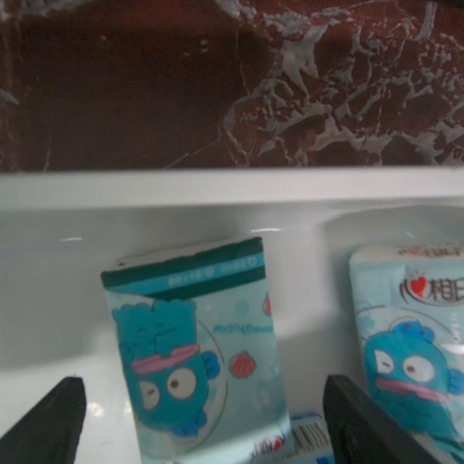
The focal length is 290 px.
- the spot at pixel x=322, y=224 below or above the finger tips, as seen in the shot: Above
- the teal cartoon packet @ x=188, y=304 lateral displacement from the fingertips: 0.5 centimeters left
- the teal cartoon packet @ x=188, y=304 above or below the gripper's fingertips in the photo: Above
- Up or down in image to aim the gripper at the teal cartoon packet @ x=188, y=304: Up
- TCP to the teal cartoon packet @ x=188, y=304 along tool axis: 0.6 centimeters
